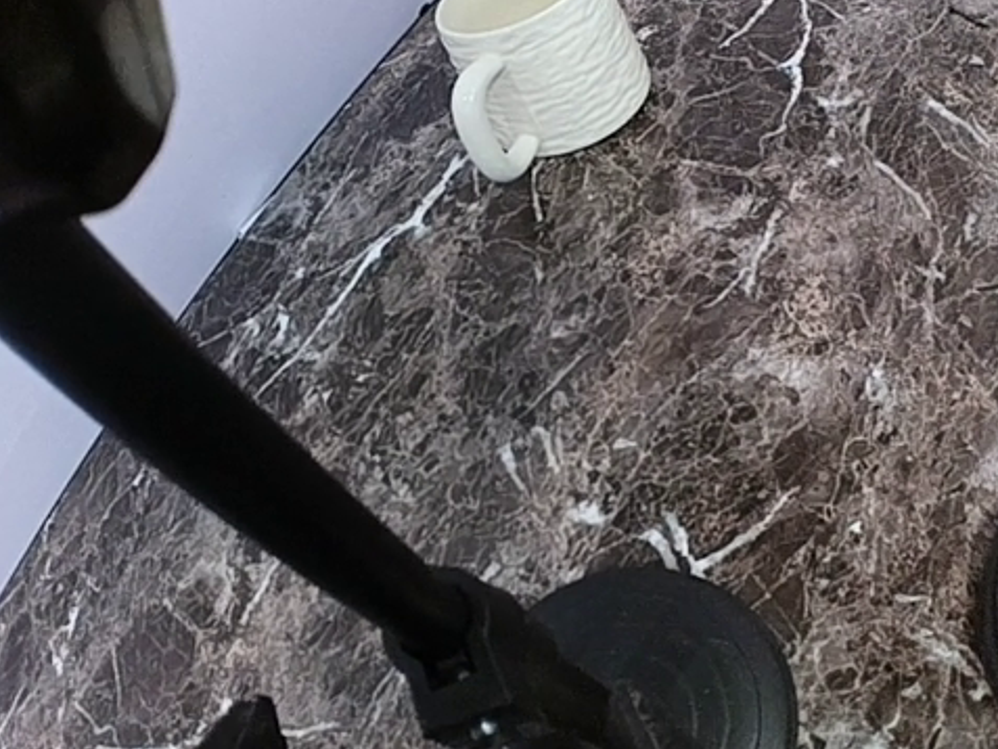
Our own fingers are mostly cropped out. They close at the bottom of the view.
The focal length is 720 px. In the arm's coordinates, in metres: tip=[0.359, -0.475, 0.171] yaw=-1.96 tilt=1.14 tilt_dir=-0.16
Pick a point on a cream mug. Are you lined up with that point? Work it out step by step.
Cream mug: at (542, 49)
Where the gripper would land if it went straight down: (459, 734)
Gap right in the picture ≈ 0.023 m
Gap up in the picture ≈ 0.297 m
Picture right, in the arm's axes = (cos(yaw), sin(yaw)) = (cos(-1.96), sin(-1.96)) = (-0.379, -0.925)
Picture up, in the arm's axes = (-sin(yaw), cos(yaw)) = (0.925, -0.379)
Move = gap right × picture right + gap up × picture up = 0.023 × (-0.379, -0.925) + 0.297 × (0.925, -0.379) = (0.266, -0.134) m
New position = tip + move = (0.359, -0.475) + (0.266, -0.134) = (0.625, -0.609) m
Distance to move = √(0.266² + (-0.134)²) = 0.298 m
Lined up (within 0.02 m)? 0.298 ≥ 0.02, so no
